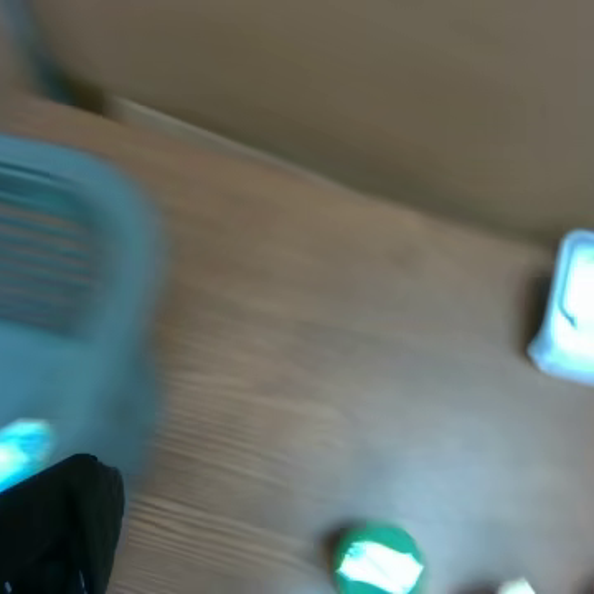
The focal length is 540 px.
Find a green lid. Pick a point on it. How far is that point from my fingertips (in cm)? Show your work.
Where the fingertips would meet: at (363, 488), depth: about 9.5 cm
Green lid: at (378, 561), depth: about 39.9 cm
Ahead = object depth - fingertip depth = 39.9 - 9.5 = 30.4 cm
Right of the fingertips: about 0.8 cm
Down from the fingertips: about 16.3 cm
Total distance = sqrt(ahead^2 + right^2 + down^2) = sqrt(30.4^2 + 0.8^2 + 16.3^2) = 34.5 cm
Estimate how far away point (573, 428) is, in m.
0.553
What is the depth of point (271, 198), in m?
0.618
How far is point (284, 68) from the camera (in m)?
0.538
